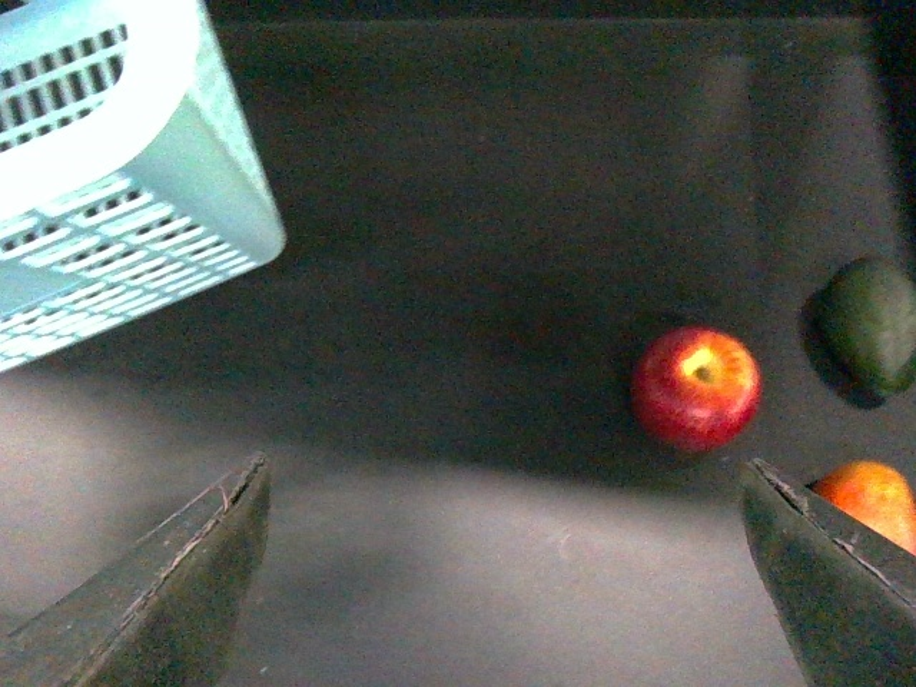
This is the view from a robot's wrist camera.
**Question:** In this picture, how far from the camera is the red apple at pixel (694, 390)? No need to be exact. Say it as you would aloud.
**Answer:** Thirty-seven centimetres.

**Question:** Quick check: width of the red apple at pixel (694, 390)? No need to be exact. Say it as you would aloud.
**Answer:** Eight centimetres.

